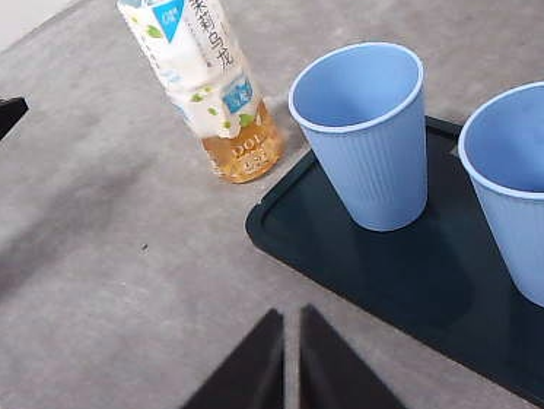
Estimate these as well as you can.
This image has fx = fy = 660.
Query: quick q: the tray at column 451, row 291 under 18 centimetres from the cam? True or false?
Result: False.
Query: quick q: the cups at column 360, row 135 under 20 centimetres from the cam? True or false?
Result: False.
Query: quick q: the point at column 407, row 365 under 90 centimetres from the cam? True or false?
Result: True.
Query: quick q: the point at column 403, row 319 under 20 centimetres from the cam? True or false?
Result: False.
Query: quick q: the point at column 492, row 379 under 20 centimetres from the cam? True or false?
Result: False.
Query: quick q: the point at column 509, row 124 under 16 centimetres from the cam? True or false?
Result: False.
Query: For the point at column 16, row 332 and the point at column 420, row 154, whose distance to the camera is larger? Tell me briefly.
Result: The point at column 16, row 332.
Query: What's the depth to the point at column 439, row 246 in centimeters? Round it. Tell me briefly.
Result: It's roughly 41 centimetres from the lens.
